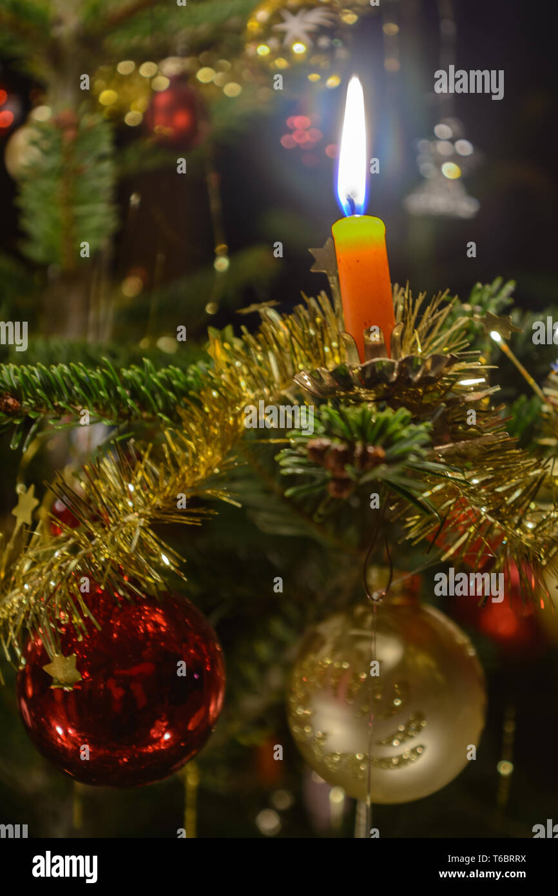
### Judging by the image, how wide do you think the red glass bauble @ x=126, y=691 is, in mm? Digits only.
63

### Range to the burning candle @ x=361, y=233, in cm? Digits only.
25.0

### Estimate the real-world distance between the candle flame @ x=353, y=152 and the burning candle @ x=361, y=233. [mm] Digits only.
40

